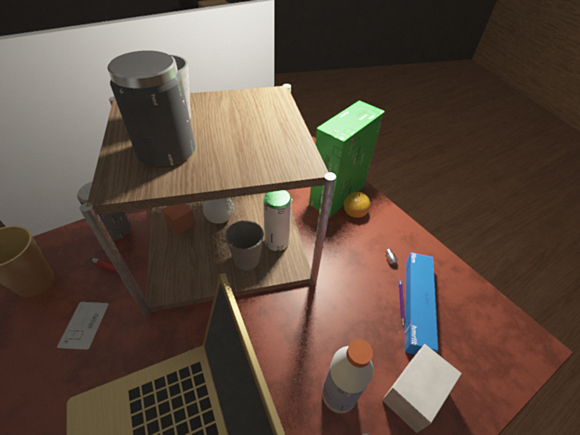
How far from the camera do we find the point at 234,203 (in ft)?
2.603

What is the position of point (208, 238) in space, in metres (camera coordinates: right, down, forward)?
(-0.175, 0.046, 0.717)

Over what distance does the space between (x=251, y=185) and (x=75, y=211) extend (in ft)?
2.711

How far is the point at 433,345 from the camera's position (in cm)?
55.5

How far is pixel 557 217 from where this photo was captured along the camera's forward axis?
197.3 centimetres

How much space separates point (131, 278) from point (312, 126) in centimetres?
221.3

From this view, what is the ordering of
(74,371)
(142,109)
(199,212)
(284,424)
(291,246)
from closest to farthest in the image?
(142,109), (284,424), (74,371), (291,246), (199,212)

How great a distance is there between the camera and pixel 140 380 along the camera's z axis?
1.717ft

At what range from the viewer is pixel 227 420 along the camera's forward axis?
47.0 centimetres

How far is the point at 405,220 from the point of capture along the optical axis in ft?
2.620

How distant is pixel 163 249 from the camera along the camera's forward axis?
693 millimetres

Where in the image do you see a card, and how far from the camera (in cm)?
(83,325), 59.2 cm

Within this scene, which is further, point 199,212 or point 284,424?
point 199,212

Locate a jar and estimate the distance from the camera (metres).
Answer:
(153,106), 0.398 metres

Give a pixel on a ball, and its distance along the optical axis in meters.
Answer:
(218, 209), 0.702 meters

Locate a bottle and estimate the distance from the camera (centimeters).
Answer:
[348,376], 41.9 centimeters

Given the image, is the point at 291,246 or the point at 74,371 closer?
the point at 74,371

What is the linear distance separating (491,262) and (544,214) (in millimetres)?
593

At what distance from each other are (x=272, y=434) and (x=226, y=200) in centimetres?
47.4

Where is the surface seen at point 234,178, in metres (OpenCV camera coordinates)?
(-0.076, -0.053, 0.458)

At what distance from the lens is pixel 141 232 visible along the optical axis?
2.437ft
